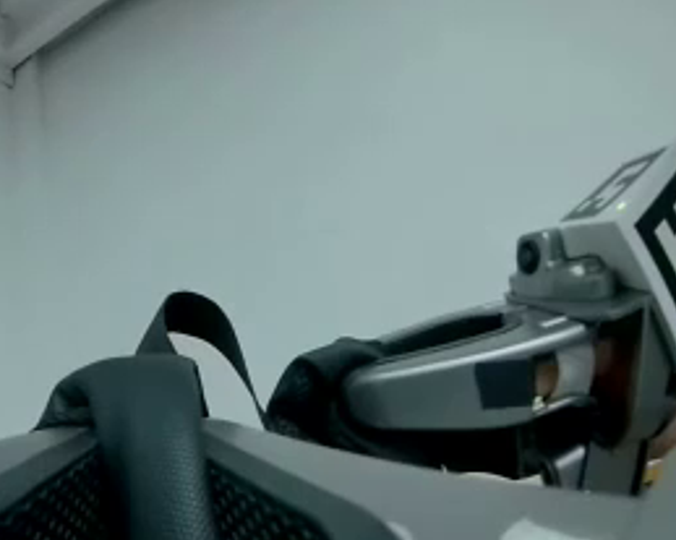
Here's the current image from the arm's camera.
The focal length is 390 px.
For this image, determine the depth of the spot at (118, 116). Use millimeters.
Around 1286 mm.
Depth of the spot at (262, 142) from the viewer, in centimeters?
Around 120.4 cm.
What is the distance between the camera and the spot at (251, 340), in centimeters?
Around 110.8 cm.
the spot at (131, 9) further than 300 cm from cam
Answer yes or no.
No.
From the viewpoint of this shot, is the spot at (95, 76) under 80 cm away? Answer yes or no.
No.
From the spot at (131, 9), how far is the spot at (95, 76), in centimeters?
Around 37.9 cm.
